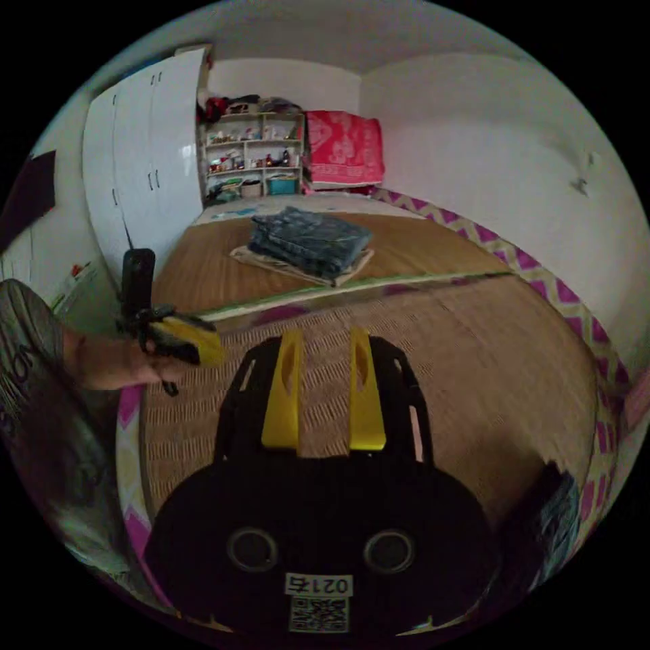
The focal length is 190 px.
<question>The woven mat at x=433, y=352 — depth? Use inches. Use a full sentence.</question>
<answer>The scene depth at the woven mat at x=433, y=352 is 17.2 in.</answer>
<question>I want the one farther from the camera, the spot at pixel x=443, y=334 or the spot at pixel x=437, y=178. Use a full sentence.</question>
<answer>When the spot at pixel x=443, y=334 and the spot at pixel x=437, y=178 are compared by camera distance, the farther is the spot at pixel x=437, y=178.</answer>
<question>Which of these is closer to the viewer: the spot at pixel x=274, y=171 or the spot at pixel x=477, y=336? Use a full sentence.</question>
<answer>Depth-wise, of the spot at pixel x=274, y=171 and the spot at pixel x=477, y=336, the nearer is the spot at pixel x=477, y=336.</answer>
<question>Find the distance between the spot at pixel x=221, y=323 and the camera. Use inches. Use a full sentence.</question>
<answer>The distance between the camera and the spot at pixel x=221, y=323 comes out to 17.9 in.</answer>
